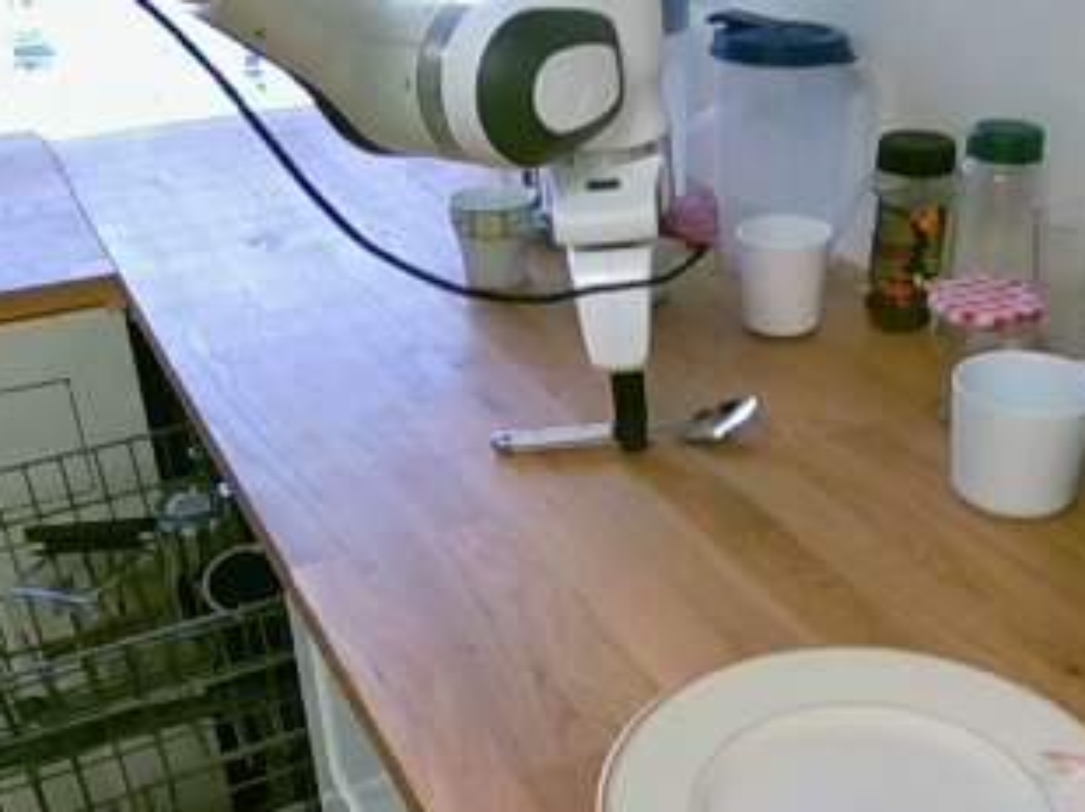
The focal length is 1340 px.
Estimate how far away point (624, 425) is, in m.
0.94
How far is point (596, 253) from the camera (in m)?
0.82
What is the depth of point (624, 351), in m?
0.83
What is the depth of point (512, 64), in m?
0.72
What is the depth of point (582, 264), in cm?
81.6
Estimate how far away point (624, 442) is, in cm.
95.2
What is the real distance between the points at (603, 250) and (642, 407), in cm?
14.1
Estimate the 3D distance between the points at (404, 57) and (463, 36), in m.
0.04
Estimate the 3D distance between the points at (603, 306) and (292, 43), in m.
0.23
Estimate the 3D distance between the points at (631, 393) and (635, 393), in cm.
0.2
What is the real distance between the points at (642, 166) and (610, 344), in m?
0.11
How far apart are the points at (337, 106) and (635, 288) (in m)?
0.21
